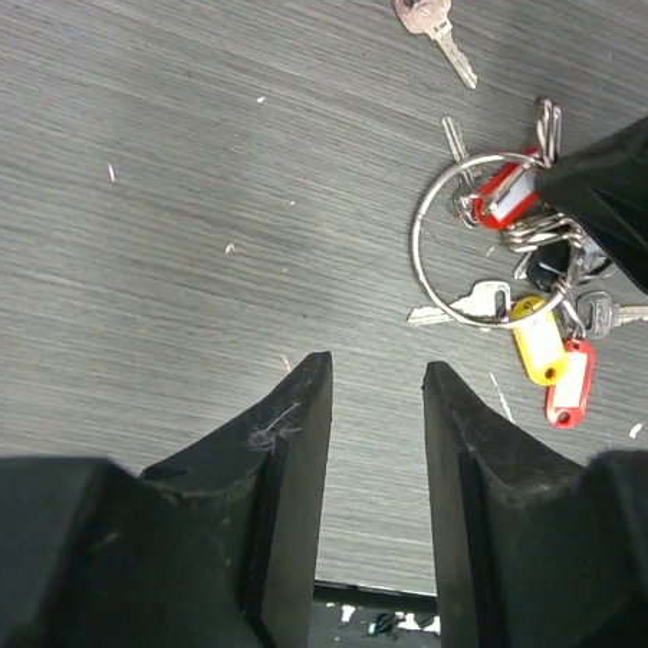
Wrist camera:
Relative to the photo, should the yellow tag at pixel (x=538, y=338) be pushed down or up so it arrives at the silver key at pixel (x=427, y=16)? Up
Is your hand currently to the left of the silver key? Yes
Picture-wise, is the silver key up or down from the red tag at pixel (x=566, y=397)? Up
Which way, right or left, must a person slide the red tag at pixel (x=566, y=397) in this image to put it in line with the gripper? Left
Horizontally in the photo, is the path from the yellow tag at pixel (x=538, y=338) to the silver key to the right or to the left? Left
